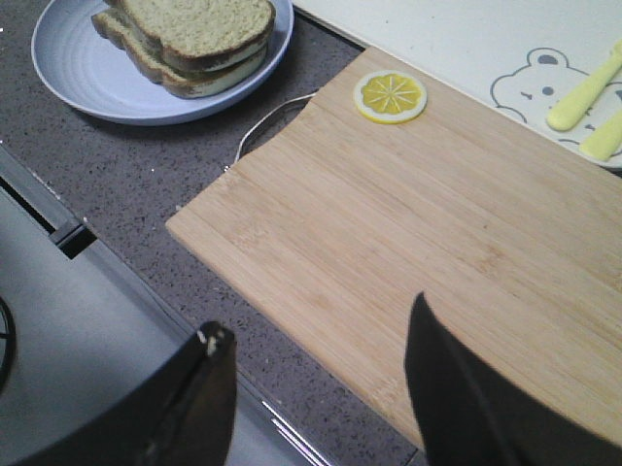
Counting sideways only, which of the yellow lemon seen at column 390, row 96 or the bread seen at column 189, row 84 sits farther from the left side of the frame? The yellow lemon
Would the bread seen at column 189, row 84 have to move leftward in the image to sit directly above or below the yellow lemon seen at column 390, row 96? No
